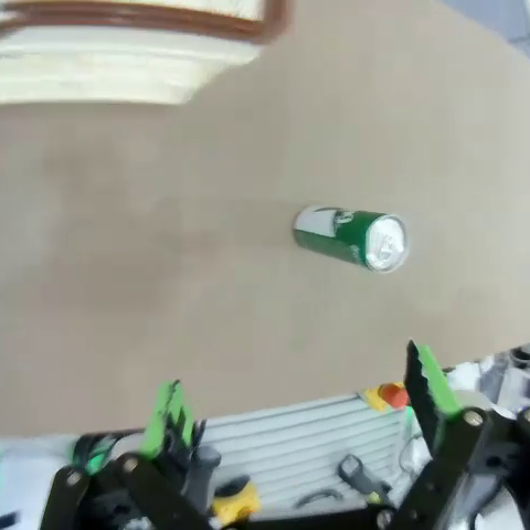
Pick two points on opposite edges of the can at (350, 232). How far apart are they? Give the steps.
Physical size ≈ 4.6 cm
Edge pixels: (347, 260), (354, 211)
Size in pixels = sqrt((354 - 347)^2 + (260 - 211)^2) = 49 px
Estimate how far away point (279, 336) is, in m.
0.470
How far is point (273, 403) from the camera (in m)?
0.487
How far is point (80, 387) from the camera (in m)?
0.373
